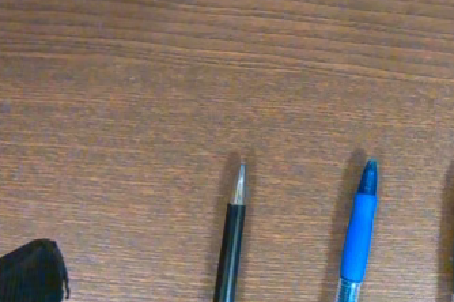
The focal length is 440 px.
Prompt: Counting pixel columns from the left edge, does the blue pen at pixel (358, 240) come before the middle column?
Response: no

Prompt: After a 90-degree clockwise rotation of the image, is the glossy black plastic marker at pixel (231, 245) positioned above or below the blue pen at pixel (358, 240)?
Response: above

